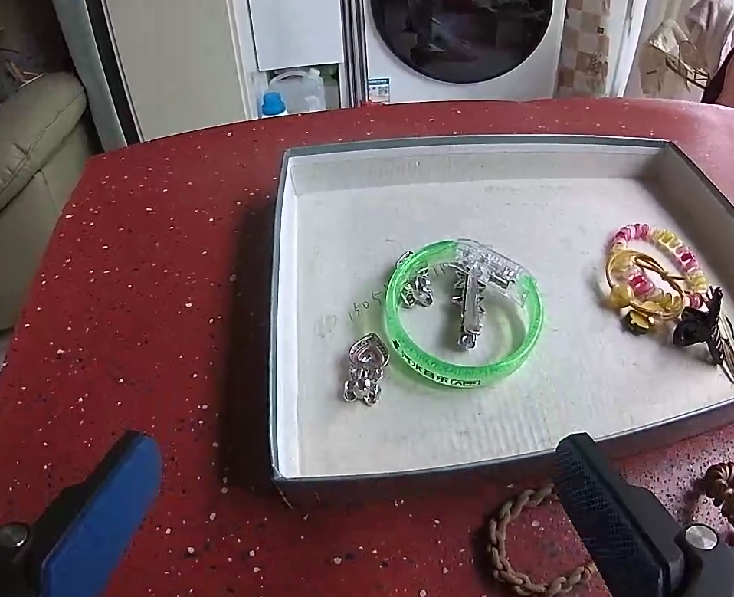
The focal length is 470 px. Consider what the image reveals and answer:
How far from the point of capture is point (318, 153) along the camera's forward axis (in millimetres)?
289

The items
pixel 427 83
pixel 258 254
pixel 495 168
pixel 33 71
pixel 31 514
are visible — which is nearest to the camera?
pixel 31 514

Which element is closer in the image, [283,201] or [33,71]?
[283,201]

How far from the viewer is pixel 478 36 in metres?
1.108

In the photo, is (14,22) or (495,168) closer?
(495,168)

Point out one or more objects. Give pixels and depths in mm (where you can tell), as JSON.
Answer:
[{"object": "small silver heart-shaped pendant", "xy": [367, 369], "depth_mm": 205}, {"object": "red speckled bench", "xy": [136, 313], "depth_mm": 248}, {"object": "translucent green bangle", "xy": [464, 323]}]

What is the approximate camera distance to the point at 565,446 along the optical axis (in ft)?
0.336

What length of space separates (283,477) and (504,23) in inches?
50.89

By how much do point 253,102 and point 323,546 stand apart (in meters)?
1.089

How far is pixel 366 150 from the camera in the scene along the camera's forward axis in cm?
29.1

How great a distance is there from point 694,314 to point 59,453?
12.98 inches

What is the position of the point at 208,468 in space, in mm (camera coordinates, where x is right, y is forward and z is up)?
(-67, 185, -73)

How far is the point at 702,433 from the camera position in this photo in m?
0.178

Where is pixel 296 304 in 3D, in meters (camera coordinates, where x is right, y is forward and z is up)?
(-0.036, 0.241, -0.003)

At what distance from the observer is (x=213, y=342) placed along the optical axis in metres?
0.232

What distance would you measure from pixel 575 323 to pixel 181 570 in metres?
0.215

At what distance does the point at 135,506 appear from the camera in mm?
89

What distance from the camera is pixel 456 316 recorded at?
0.755ft
